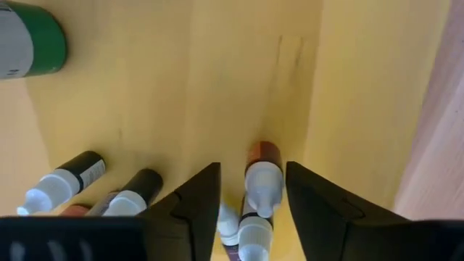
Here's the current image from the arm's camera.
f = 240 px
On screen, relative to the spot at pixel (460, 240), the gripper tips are higher.
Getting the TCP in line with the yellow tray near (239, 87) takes 0.007 meters to the left and 0.036 meters up.
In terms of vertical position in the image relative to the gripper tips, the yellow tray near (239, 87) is further up.
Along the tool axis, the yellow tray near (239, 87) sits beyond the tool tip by 0.027 meters.
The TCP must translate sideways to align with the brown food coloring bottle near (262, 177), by 0.002 meters to the right.
